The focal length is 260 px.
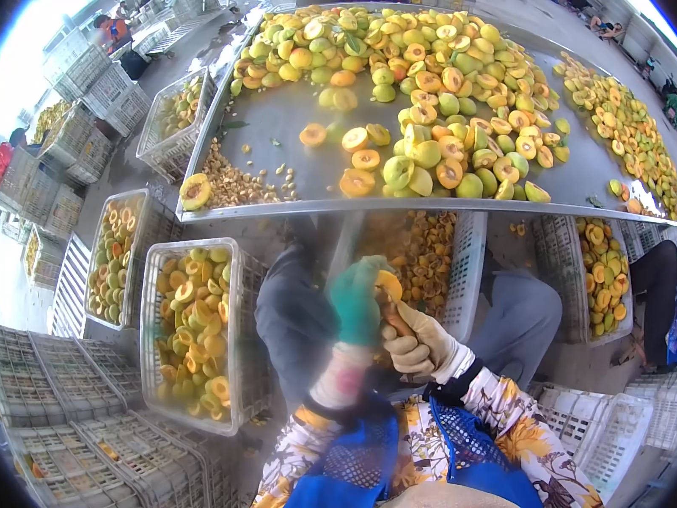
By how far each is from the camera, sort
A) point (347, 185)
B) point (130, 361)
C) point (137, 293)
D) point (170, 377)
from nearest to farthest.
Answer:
point (347, 185) → point (170, 377) → point (137, 293) → point (130, 361)

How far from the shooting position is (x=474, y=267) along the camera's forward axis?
0.593 meters

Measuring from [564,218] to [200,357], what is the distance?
1270 millimetres

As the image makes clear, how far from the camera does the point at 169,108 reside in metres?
1.078

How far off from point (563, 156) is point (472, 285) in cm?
47.4

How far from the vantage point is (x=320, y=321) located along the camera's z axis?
473 millimetres

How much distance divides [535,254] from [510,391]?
31.86 inches

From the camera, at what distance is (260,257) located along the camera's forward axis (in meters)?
0.947

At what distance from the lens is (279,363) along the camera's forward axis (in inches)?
17.27

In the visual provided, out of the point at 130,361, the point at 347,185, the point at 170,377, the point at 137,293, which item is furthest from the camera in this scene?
the point at 130,361

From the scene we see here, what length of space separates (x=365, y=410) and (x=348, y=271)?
22.4 cm

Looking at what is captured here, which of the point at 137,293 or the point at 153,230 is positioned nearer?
the point at 137,293

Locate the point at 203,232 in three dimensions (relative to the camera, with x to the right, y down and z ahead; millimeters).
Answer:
(-577, -93, 1005)

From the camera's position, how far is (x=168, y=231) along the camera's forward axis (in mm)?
913

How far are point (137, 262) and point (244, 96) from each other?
0.682m

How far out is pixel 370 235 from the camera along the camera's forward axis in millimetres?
897

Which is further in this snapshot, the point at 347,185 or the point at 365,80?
the point at 365,80

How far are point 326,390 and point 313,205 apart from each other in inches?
12.28

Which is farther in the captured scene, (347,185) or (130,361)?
(130,361)

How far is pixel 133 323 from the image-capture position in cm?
71.0

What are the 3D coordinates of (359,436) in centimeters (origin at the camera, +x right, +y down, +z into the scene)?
(2.8, 24.6, 28.8)

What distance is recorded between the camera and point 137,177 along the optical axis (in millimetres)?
1229

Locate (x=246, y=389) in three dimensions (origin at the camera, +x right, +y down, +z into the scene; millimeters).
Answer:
(-261, 381, 629)
